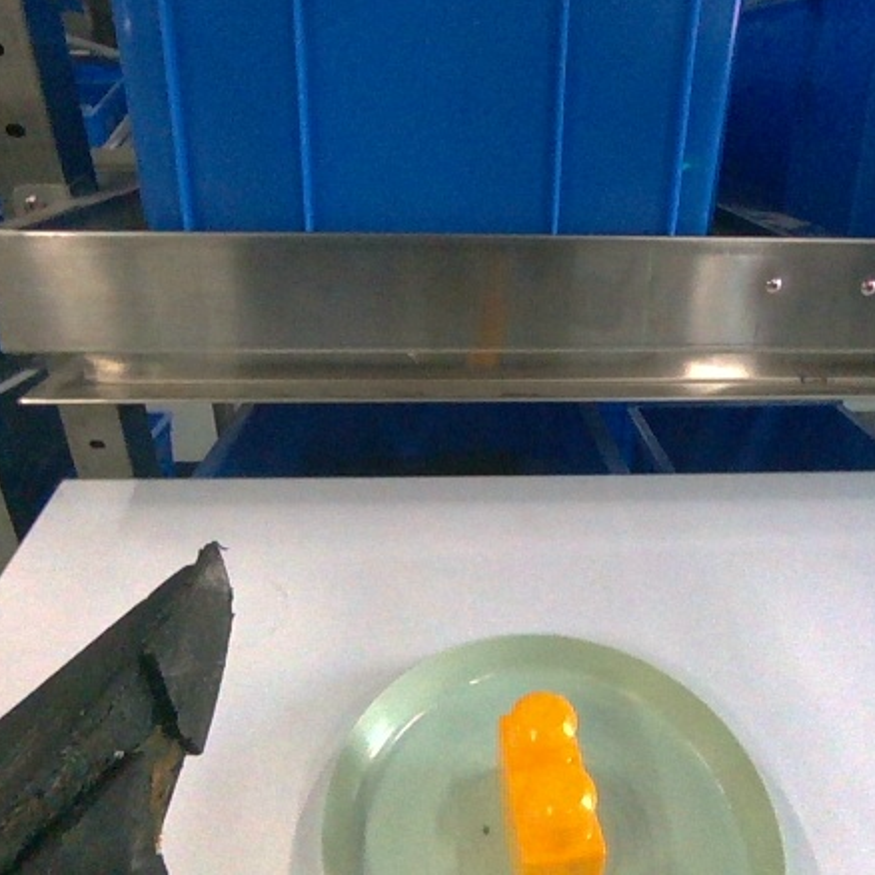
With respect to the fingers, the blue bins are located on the left.
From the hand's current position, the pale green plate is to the left.
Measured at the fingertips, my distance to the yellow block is 231 mm.
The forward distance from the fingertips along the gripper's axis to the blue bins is 366 mm.
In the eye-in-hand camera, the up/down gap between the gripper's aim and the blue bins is 9 mm up.
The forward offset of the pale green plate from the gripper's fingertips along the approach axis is 146 mm.
